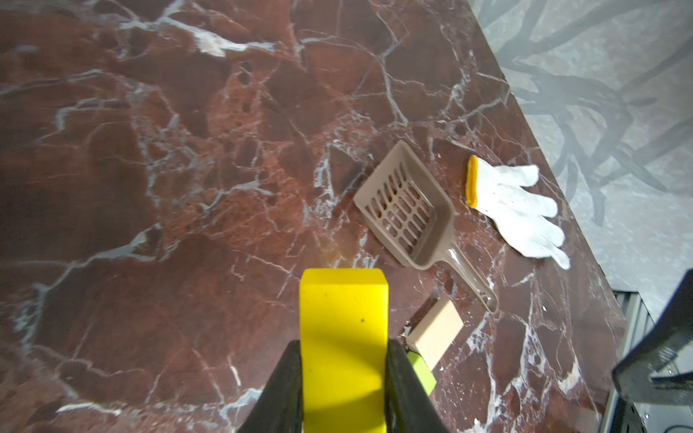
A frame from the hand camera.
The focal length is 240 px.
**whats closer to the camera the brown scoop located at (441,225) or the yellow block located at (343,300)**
The yellow block

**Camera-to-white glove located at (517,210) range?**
Approx. 337 millimeters

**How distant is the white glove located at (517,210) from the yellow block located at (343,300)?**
Approx. 354 millimeters

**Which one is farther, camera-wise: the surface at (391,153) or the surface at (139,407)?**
The surface at (391,153)

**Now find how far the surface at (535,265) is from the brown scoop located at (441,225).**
Approx. 199 millimeters

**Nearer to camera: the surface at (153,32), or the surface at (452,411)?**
The surface at (153,32)

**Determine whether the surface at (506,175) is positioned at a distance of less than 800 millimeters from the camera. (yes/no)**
Yes

